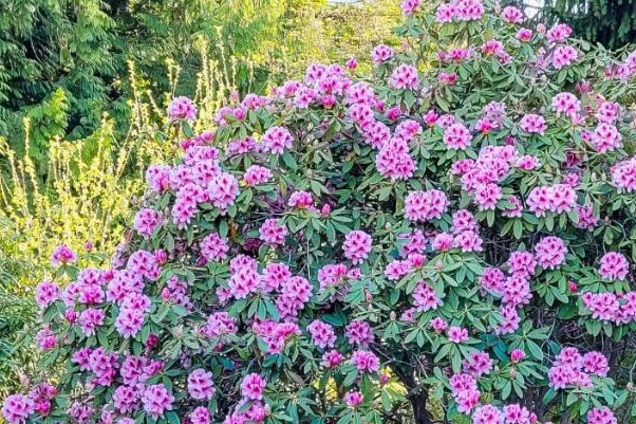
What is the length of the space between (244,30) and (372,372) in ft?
38.1

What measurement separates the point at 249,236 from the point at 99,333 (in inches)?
26.2

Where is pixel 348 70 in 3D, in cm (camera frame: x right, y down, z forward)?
(13, -60, 459)

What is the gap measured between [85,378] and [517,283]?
5.42 feet

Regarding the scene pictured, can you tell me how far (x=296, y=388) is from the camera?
3.80 metres

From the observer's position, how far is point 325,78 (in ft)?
14.0

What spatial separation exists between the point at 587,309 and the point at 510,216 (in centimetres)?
44

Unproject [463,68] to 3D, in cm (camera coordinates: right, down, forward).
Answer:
(60, -59, 443)

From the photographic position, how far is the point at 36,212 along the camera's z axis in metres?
9.06

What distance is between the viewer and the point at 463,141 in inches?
161

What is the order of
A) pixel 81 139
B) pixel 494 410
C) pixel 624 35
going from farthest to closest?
pixel 81 139 → pixel 624 35 → pixel 494 410

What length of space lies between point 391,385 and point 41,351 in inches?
59.6

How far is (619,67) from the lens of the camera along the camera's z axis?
4.76m

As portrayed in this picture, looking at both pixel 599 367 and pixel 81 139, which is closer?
pixel 599 367

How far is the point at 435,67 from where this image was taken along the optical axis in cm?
462

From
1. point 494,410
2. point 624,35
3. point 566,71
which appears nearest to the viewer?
point 494,410

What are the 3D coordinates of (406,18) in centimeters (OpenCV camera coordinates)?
(39, -85, 480)

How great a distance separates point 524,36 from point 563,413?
166 centimetres

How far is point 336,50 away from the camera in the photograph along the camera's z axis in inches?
659

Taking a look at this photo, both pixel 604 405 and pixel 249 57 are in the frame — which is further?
pixel 249 57

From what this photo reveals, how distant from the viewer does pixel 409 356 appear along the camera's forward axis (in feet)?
13.2

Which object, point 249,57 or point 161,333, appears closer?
point 161,333

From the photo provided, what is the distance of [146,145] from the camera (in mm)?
8761
